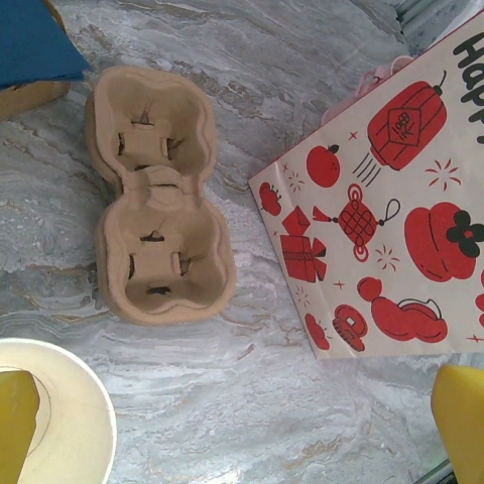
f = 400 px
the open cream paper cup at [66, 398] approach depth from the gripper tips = 9.5 cm.
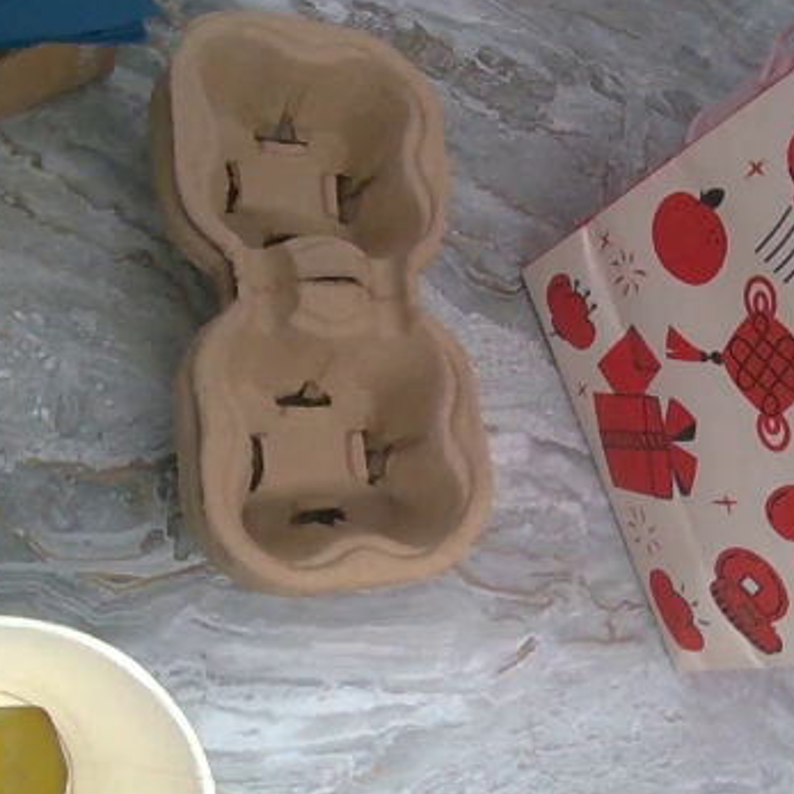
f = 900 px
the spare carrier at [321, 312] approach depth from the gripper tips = 23.1 cm.
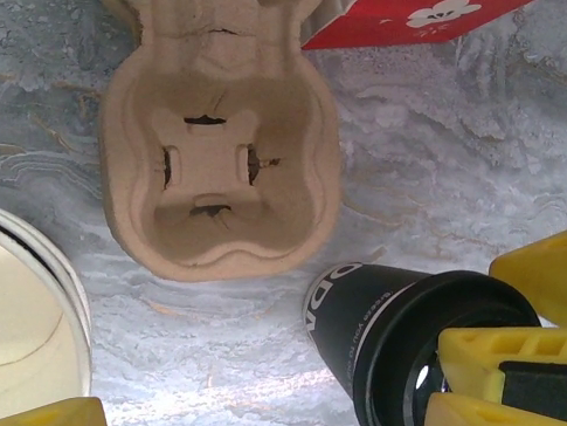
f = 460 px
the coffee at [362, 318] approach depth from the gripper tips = 10.1 cm.
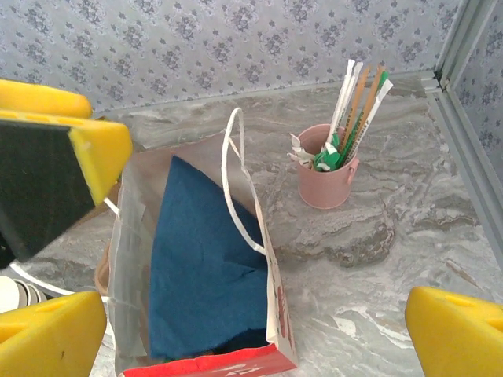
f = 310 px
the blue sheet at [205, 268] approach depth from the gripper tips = 14.3 cm.
